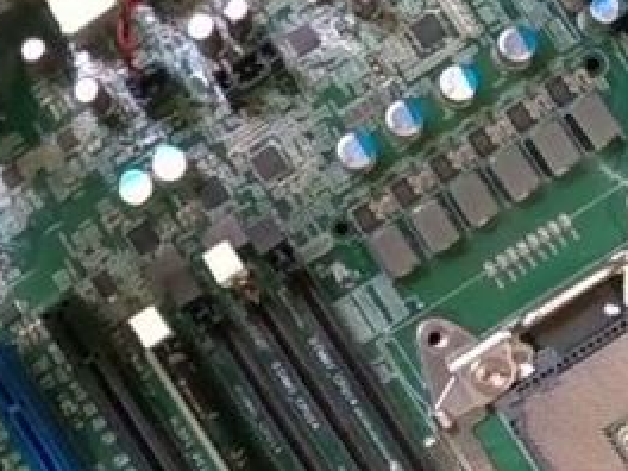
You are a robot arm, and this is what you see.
| the surface at [488, 391] depth estimate (centimeters) | 20 |
| the surface at [593, 189] distance from viewpoint (centimeters) | 21 |
| the surface at [555, 13] depth from viewpoint (centimeters) | 22 |
| depth to the surface at [484, 467] (centimeters) | 21 |
| the surface at [13, 253] / the surface at [484, 467] distance (centimeters) | 12 |
